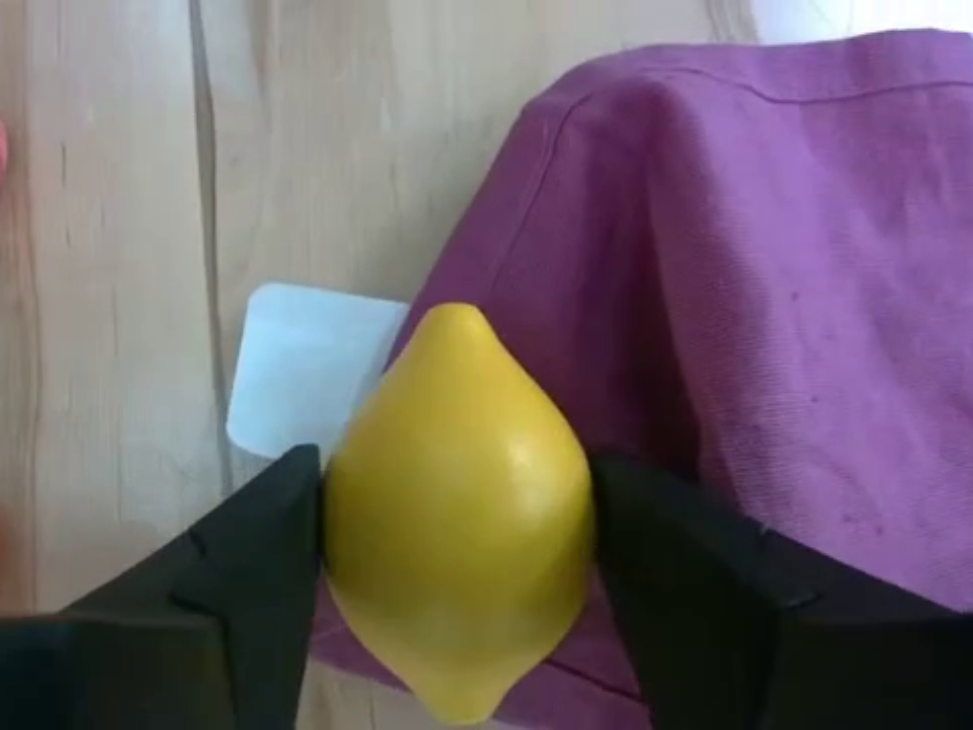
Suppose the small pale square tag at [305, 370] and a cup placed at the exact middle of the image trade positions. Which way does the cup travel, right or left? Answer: left
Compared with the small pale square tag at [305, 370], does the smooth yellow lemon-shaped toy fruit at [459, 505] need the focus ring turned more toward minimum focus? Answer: yes
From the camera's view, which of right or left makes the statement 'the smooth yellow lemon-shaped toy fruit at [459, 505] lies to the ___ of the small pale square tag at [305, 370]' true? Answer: right
